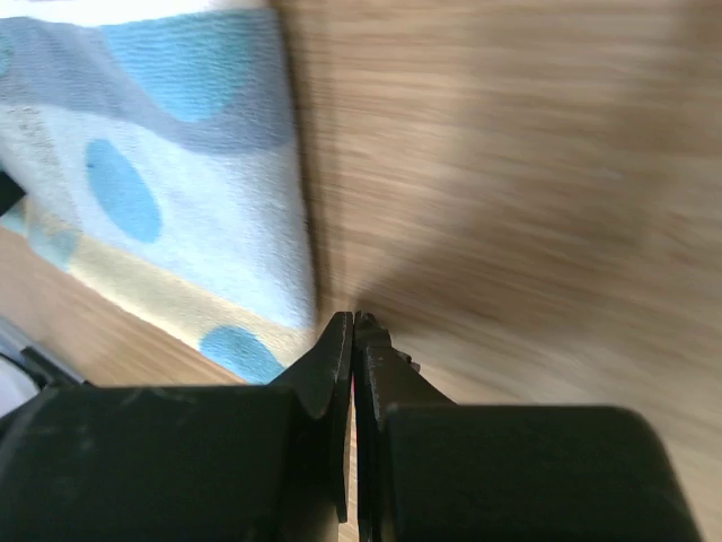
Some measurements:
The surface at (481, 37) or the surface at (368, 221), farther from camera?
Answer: The surface at (368, 221).
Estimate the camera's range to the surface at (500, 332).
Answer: Around 4.8 in.
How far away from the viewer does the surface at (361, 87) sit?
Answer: Around 4.4 in.
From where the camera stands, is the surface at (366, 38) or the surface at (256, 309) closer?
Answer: The surface at (366, 38).
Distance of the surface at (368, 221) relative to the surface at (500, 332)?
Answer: Around 1.9 in.
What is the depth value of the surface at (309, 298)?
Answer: Around 6.2 in.
